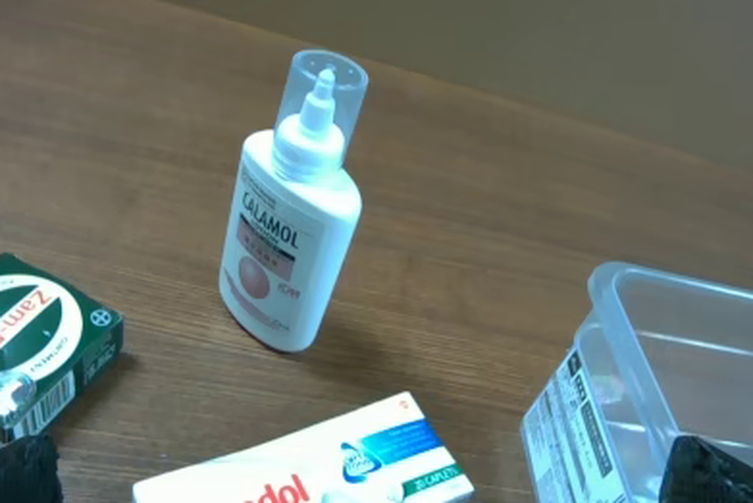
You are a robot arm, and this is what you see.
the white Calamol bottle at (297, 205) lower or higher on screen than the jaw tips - Higher.
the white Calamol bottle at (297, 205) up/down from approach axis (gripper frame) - Down 23 millimetres.
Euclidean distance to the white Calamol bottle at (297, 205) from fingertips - 164 millimetres.
